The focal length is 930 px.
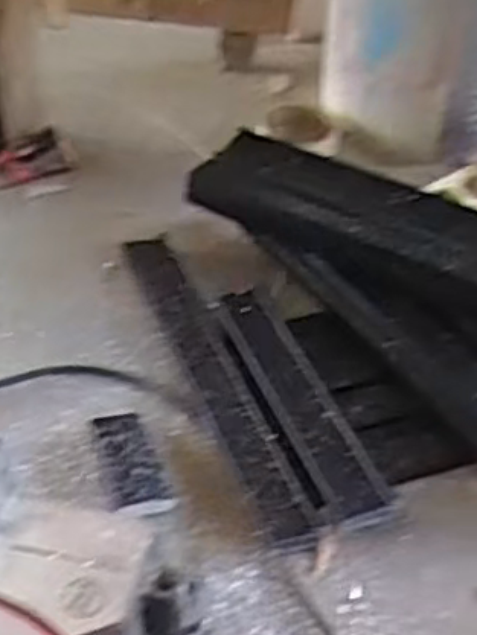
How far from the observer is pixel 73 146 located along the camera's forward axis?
1.045 m

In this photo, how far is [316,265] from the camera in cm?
83.7

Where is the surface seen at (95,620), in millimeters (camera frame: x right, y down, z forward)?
(-88, 186, 560)

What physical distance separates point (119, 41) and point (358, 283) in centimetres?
53.1

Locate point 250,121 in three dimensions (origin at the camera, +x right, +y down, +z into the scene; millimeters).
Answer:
(13, -230, 1114)

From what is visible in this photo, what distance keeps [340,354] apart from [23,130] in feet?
1.520

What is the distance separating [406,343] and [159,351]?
211 mm

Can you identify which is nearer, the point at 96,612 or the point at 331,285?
the point at 96,612

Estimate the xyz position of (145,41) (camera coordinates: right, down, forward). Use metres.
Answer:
(-0.116, -0.340, 1.166)

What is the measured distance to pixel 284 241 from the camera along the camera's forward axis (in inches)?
33.43

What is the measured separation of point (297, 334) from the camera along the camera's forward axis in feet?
2.663

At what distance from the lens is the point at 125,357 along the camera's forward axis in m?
0.824

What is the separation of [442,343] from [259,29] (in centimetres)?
54.4

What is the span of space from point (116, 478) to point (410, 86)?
54.8 cm

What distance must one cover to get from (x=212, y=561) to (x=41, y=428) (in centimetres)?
18.9

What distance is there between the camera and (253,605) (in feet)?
2.135

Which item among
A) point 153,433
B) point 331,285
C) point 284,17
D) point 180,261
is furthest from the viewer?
point 284,17

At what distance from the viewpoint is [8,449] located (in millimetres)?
738

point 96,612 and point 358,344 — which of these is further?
point 358,344

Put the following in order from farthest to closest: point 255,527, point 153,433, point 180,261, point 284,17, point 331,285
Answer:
point 284,17
point 180,261
point 331,285
point 153,433
point 255,527

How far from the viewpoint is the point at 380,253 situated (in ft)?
2.664

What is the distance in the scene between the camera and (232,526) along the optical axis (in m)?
0.695

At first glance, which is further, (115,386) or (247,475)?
(115,386)
